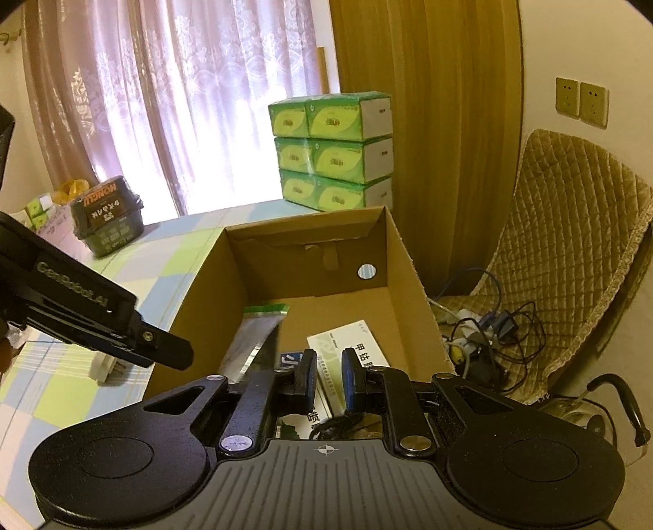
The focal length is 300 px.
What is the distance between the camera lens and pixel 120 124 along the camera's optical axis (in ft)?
3.966

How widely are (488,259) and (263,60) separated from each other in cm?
132.8

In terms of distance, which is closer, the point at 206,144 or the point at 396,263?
the point at 396,263

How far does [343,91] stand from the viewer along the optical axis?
600 millimetres

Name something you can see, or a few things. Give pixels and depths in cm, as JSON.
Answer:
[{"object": "leaflet", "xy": [360, 336], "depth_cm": 34.2}]

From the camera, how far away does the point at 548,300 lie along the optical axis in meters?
0.560

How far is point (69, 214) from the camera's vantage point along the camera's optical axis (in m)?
1.098

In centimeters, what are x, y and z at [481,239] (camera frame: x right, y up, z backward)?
(49.3, 13.4, -86.8)

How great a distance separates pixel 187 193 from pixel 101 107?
30.43 inches

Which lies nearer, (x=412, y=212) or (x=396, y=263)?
(x=396, y=263)

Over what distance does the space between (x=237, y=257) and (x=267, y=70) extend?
4.188ft

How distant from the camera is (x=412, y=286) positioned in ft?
0.889

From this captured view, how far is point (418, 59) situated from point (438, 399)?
0.747 meters

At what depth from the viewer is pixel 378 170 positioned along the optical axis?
1.786ft

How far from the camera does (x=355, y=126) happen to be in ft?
1.556

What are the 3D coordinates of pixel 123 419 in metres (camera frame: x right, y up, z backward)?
(-0.048, -0.033, -0.055)

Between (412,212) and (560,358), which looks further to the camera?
(412,212)

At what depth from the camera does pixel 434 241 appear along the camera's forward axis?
2.832 feet
